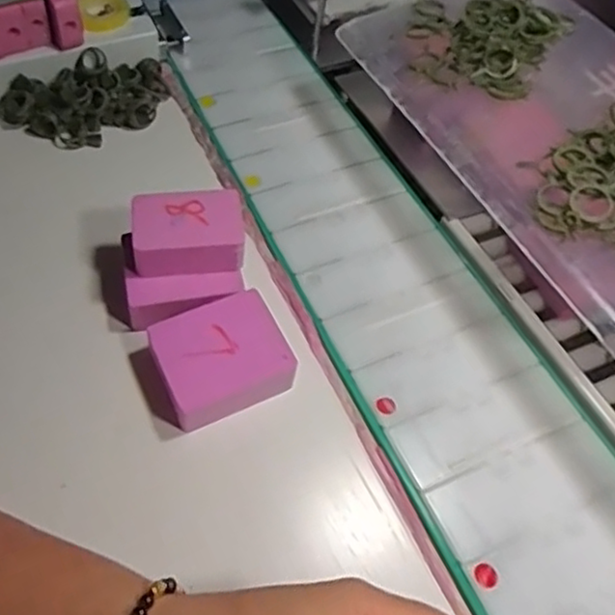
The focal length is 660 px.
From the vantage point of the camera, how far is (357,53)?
448 mm

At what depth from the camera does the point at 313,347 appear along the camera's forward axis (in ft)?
1.407

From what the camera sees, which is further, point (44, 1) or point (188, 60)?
point (188, 60)

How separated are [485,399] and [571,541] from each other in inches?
3.19

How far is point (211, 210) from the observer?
399mm

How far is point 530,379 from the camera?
1.403 feet

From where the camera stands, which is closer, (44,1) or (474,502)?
(474,502)

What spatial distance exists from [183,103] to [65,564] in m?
0.378

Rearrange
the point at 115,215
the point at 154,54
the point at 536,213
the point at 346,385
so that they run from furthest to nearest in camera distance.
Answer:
the point at 154,54
the point at 115,215
the point at 346,385
the point at 536,213

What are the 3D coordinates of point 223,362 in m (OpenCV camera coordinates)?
(-0.049, 0.031, 0.382)

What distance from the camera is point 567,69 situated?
43.7 centimetres

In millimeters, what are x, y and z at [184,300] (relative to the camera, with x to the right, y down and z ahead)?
(-76, -4, 399)

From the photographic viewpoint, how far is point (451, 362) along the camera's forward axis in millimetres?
425

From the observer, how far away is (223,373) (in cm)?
37.9

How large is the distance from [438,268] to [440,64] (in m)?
0.137

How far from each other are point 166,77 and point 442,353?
320 millimetres

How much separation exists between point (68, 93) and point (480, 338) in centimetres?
35.0

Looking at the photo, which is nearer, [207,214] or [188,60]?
[207,214]

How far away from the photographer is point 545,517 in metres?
0.386

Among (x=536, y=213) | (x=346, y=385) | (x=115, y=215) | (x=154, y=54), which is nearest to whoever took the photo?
(x=536, y=213)

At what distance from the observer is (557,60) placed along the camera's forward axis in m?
0.440

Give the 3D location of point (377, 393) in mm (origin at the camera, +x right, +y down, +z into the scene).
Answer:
(39, 49, 408)

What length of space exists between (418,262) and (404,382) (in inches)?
3.69
